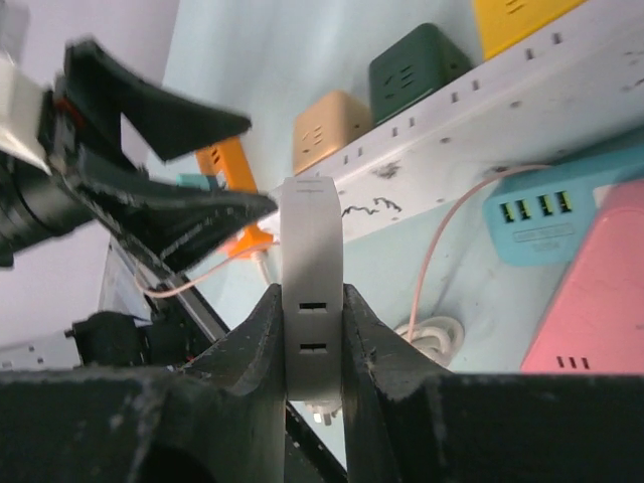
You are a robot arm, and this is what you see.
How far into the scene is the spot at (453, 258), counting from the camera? approx. 0.329 metres
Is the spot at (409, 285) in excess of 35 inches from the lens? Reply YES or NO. NO
